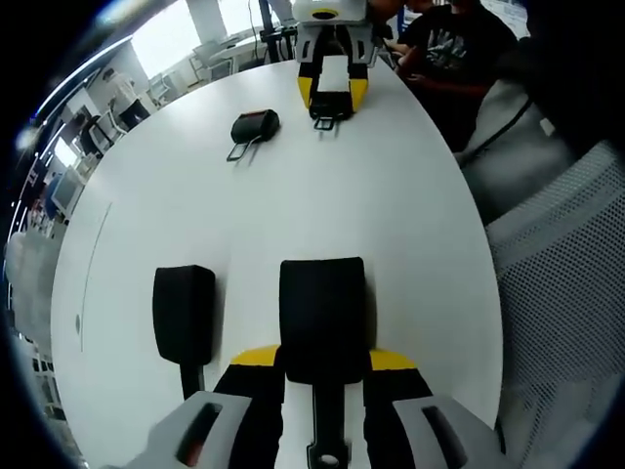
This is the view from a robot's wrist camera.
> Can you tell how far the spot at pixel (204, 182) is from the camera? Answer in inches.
7.8 in
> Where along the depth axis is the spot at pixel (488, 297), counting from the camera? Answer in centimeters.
12.6 cm
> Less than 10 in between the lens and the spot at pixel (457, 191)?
yes
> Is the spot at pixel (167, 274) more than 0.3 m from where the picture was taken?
no
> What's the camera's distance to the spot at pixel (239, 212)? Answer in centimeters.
17.5 cm
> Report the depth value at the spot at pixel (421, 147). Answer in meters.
0.190 m
